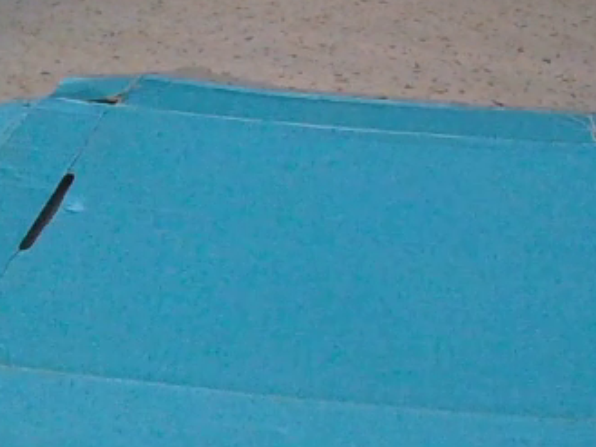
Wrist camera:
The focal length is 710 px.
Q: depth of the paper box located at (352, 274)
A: 233mm.
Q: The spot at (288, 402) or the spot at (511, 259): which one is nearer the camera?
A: Should be the spot at (288, 402).
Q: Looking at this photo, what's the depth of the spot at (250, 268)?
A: It's 238mm away.
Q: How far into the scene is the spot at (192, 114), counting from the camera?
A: I'd estimate 307mm.
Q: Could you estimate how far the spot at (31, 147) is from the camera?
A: I'd estimate 295mm.
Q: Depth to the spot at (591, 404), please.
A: I'd say 189mm.
